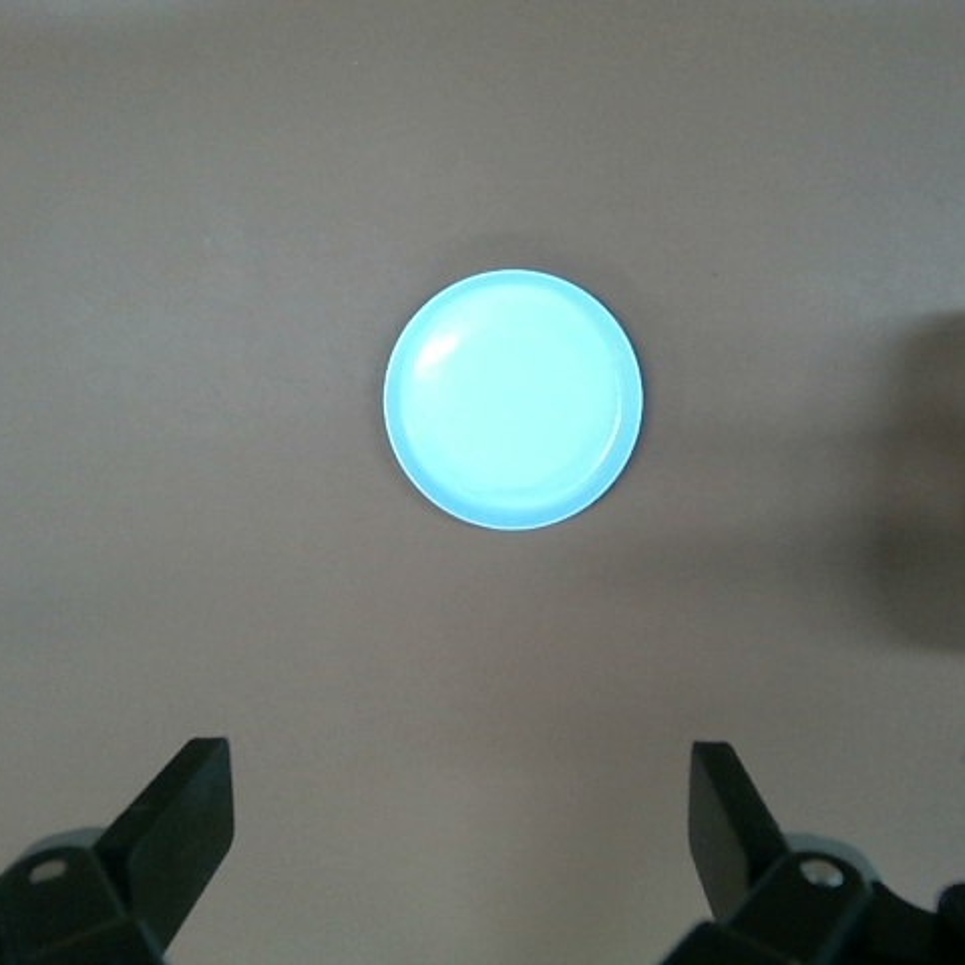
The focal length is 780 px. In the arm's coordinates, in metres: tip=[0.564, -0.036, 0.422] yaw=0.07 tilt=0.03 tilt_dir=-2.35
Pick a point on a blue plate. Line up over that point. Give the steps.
Blue plate: at (513, 376)
Spot straight below the gripper: (510, 512)
Offset right in the image ≈ 0.005 m
Offset up in the image ≈ 0.100 m
Image right, in the arm's axes = (cos(yaw), sin(yaw)) = (cos(0.07), sin(0.07)) = (0.998, 0.070)
Image up, in the arm's axes = (-sin(yaw), cos(yaw)) = (-0.070, 0.998)
Move = offset right × image right + offset up × image up = 0.005 × (0.998, 0.070) + 0.100 × (-0.070, 0.998) = (-0.002, 0.100) m
New position = tip + move = (0.564, -0.036) + (-0.002, 0.100) = (0.562, 0.064) m
Length of the move = √((-0.002)² + 0.100²) = 0.100 m
Lined up already (within 0.02 m)? 0.100 ≥ 0.02, so no
